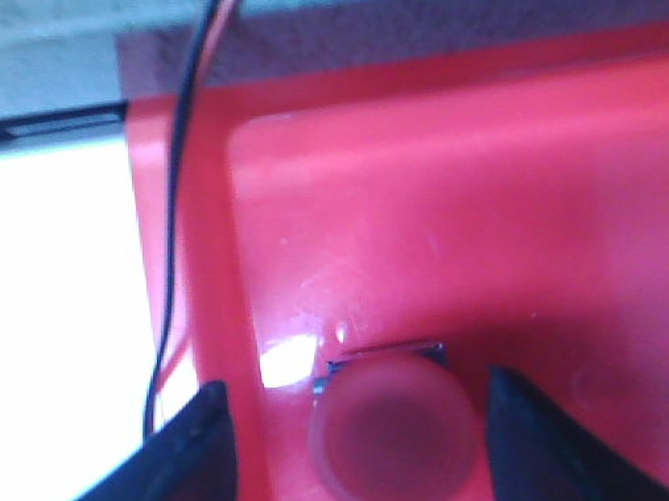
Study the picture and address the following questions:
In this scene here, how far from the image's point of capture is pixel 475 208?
222mm

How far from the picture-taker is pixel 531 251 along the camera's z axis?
220 millimetres

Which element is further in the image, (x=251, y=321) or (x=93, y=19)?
(x=251, y=321)

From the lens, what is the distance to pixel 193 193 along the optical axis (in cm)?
20.4

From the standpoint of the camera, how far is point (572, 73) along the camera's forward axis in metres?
0.220

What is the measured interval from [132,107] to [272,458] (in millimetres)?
122

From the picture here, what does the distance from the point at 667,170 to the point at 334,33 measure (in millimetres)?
134

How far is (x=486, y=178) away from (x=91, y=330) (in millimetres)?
147

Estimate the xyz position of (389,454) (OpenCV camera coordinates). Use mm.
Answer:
(12, 44, 142)

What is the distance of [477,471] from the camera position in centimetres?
21.6

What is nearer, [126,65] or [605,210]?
[126,65]

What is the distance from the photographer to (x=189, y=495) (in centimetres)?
8.8

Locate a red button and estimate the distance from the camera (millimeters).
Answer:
(391,429), 142 millimeters

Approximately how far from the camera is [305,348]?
222 millimetres

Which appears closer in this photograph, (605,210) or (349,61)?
(349,61)

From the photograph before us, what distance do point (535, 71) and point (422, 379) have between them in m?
0.126

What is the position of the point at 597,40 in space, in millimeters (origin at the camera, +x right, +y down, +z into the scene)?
(81, -65, 200)

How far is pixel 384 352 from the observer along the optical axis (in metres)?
0.219
